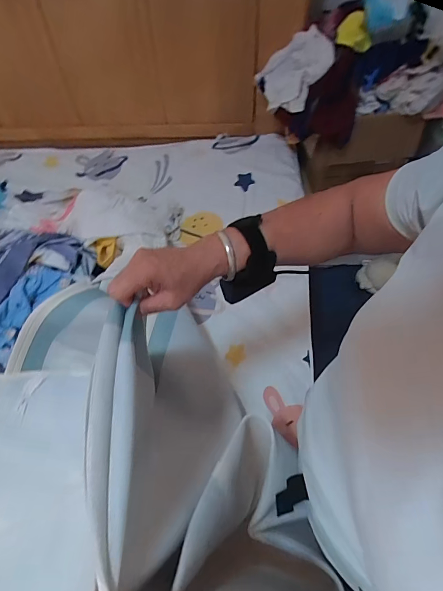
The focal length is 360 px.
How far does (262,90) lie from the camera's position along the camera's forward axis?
3.155 ft

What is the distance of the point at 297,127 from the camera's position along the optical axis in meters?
0.941

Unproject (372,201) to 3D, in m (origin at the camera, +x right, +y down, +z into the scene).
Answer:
(0.168, -0.105, 0.402)

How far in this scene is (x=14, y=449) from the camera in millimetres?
815

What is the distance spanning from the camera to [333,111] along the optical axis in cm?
92.4

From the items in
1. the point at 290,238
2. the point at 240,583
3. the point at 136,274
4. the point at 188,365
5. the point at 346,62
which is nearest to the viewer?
the point at 136,274

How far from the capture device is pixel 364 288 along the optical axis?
4.490 feet

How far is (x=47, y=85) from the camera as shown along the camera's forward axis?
1.111 meters

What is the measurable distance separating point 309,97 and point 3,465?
110.8 cm

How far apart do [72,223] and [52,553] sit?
0.809 m

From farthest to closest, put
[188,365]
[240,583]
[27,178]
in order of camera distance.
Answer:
[27,178] → [188,365] → [240,583]

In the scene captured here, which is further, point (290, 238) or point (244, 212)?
point (244, 212)

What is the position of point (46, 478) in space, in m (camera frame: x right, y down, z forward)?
(-0.396, 0.414, 0.815)

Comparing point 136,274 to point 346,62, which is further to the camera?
point 346,62

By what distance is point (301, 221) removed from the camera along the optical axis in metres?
0.395

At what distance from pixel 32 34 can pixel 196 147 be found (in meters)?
0.528

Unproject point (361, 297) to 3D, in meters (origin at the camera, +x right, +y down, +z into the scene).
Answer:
(0.538, 0.008, 1.381)

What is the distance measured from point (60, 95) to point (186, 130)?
40.8cm

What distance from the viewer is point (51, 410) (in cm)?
84.3

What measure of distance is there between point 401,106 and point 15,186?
125.1cm

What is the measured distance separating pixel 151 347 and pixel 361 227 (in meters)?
0.514

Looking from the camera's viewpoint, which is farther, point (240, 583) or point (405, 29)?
point (405, 29)

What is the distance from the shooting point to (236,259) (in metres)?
0.402
